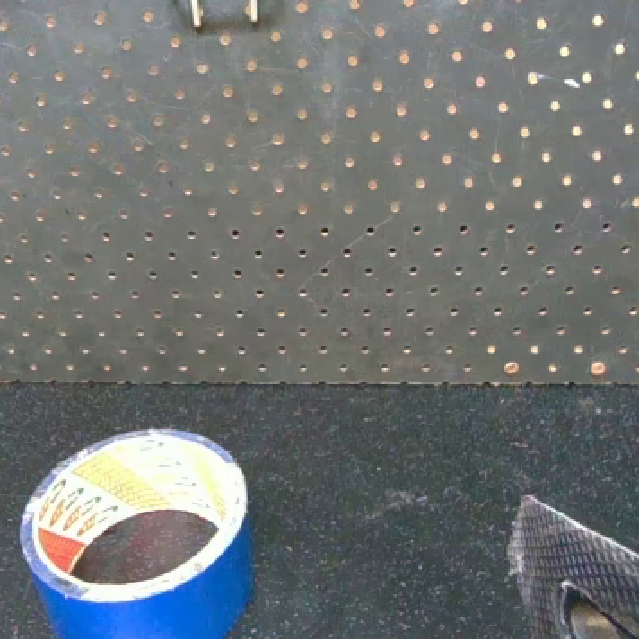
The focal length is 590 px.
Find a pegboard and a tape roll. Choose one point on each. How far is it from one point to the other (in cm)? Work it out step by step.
Pegboard: pixel (358, 189), depth ~ 32.0 cm
Tape roll: pixel (135, 519), depth ~ 29.7 cm
Gap across the image ~ 20.9 cm
Depth gap = 32.0 - 29.7 = 2.3 cm
Distance = sqrt(gap across the image**2 + depth gap**2) = sqrt(20.9**2 + 2.3**2) = 21.0 cm
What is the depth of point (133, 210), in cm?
33.9
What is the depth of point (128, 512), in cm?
29.6
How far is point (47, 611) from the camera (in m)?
0.230
